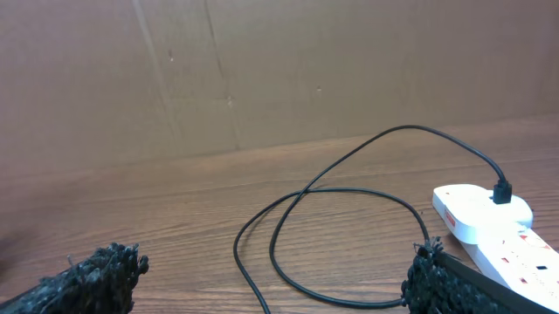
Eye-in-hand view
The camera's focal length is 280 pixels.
my fingertips and the connector at <503, 187>, less than 0.1 m apart? Yes or no? no
In this image, is the power strip at <515, 258> less than 0.1 m from the tips of the fingers? Yes or no? no
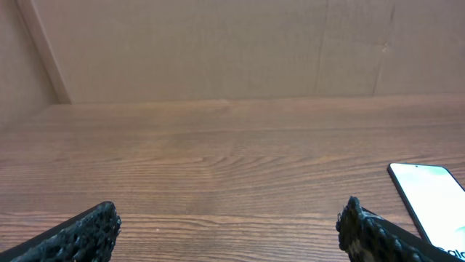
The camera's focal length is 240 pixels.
my fingertips and the phone at <431, 192>, less than 0.8 m apart? Yes or no? yes
